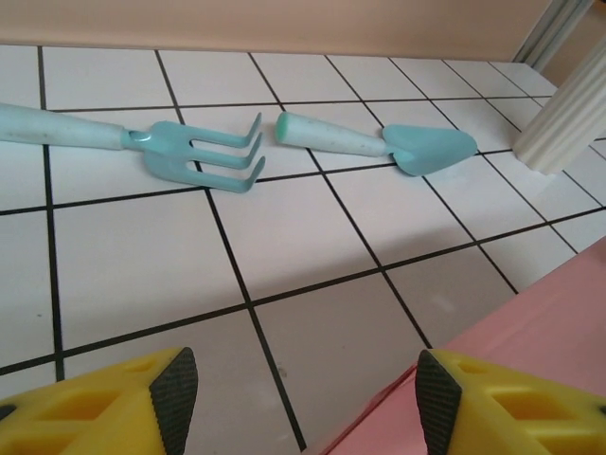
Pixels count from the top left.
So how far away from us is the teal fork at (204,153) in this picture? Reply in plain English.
The estimated depth of the teal fork at (204,153) from the camera is 0.292 m.

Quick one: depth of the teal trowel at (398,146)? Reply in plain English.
In camera coordinates, the teal trowel at (398,146) has a depth of 0.357 m.

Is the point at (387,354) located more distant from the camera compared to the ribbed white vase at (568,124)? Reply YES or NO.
NO

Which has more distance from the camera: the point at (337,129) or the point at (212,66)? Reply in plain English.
Between the point at (212,66) and the point at (337,129), the more distant from the lens is the point at (212,66).

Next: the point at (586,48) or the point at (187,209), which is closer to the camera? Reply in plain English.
Comparing the point at (586,48) with the point at (187,209), the nearer to the camera is the point at (187,209).

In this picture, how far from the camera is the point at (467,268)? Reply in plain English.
Along the camera's viewing axis, the point at (467,268) is 0.289 m out.

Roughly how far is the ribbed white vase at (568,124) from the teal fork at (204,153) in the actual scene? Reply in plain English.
The segment joining the ribbed white vase at (568,124) and the teal fork at (204,153) has a length of 0.352 m.

